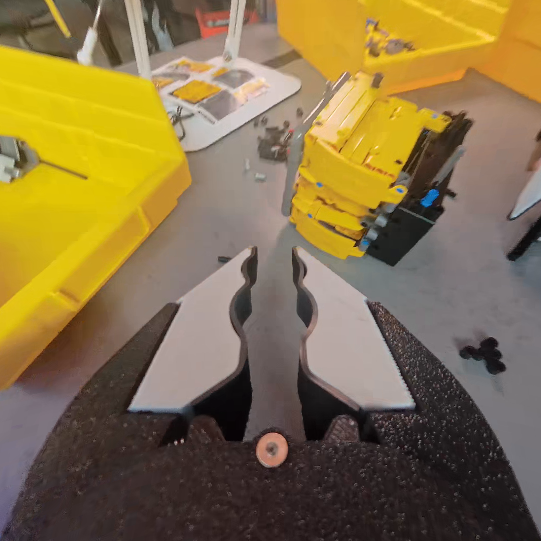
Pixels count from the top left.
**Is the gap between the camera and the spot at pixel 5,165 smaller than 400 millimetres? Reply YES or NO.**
YES.

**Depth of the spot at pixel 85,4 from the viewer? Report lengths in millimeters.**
1465 millimetres.

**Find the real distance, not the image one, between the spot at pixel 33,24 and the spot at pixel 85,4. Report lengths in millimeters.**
391 millimetres.

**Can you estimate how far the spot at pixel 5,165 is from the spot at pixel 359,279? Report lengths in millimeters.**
352 millimetres.

